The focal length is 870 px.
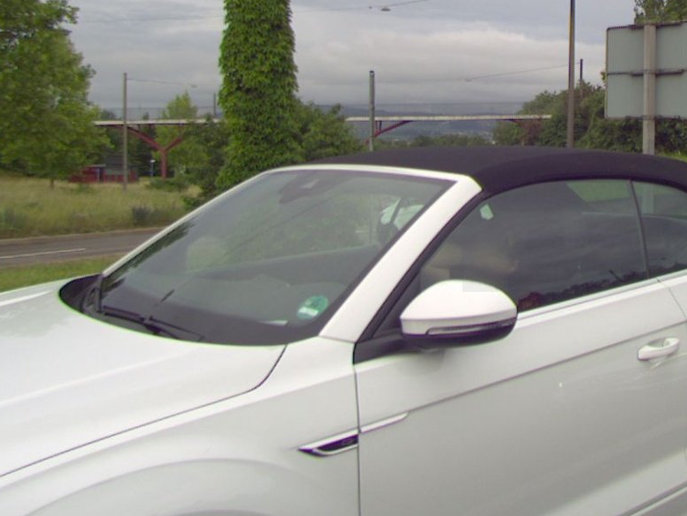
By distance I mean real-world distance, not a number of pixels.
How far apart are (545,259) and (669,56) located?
10345 millimetres

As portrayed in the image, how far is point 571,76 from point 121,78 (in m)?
48.4

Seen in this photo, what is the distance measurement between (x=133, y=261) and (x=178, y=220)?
9.7 inches

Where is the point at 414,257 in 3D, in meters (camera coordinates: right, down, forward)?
(0.33, -0.01, 3.96)

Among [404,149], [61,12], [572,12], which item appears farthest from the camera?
[572,12]

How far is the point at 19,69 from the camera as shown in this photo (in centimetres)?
3107

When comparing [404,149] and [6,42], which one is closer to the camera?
[404,149]

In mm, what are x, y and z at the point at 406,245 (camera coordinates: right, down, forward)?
(287, -51, 3897)

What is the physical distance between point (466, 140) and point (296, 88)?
38.5 ft

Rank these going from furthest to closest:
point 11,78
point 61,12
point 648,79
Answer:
point 11,78, point 61,12, point 648,79

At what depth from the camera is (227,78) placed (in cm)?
1473

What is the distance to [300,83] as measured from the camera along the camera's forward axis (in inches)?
590

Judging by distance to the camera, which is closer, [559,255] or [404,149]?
[404,149]

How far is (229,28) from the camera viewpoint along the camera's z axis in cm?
1446

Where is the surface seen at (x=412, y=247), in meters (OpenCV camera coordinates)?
(0.33, -0.05, 4.10)

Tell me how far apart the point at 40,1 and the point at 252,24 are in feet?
66.4

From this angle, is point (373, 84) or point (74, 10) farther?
point (74, 10)

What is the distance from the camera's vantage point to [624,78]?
1388 centimetres

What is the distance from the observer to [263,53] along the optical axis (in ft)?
47.1

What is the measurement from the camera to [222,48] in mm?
14528

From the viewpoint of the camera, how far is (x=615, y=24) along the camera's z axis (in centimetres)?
1393

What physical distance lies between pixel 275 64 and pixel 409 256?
431 inches

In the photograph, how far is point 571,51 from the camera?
40682mm
